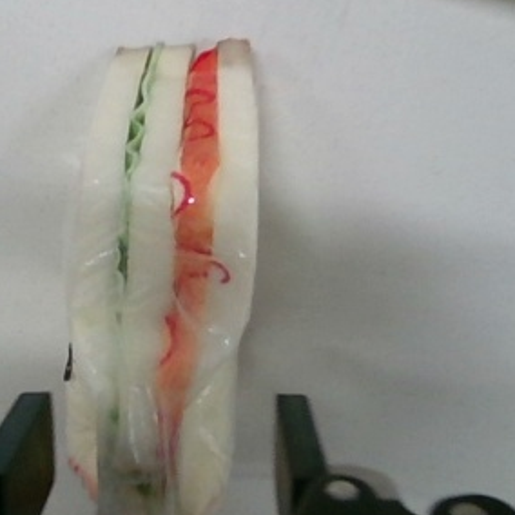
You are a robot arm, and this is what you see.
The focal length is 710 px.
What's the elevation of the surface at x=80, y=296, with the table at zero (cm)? It's 6.8 centimetres up.
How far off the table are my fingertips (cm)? I'd estimate 9.4 centimetres.
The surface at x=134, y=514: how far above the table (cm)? Its height is 8.2 centimetres.
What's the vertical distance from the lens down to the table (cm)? The camera is at 24.5 centimetres.
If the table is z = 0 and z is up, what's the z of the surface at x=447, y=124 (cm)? Its height is 0.0 centimetres.
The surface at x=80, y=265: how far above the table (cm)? It's 6.4 centimetres up.
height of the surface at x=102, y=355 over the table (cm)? Its height is 7.7 centimetres.
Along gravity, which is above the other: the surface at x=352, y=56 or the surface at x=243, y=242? It's the surface at x=243, y=242.
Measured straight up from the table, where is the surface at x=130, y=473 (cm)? It's 8.4 centimetres up.
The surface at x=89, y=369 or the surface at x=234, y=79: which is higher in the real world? It's the surface at x=89, y=369.
